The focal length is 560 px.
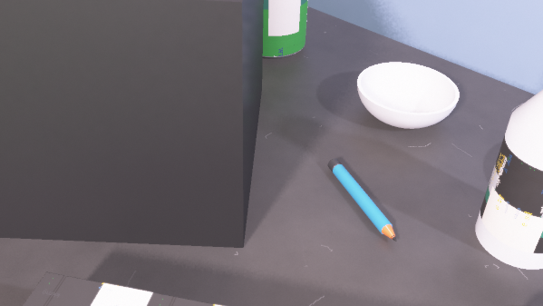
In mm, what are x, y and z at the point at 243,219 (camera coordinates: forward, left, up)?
(355, 17, -42)

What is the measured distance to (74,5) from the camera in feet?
0.893

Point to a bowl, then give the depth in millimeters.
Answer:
(407, 94), 516 millimeters

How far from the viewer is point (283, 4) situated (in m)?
0.536

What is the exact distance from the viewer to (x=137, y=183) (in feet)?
1.117

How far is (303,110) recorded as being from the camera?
0.502 metres

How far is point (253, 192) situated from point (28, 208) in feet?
0.488

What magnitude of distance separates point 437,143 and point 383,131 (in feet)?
0.153

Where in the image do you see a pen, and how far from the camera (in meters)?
(362,199), 0.397 meters

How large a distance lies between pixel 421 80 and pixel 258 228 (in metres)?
0.230

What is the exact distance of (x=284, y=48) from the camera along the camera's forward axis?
0.567 metres

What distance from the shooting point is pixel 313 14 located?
0.667 meters

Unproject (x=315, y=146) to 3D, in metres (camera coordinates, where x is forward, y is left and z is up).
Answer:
(0.459, -0.037, 0.005)

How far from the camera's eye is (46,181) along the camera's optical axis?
0.342m

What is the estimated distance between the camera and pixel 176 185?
0.340m
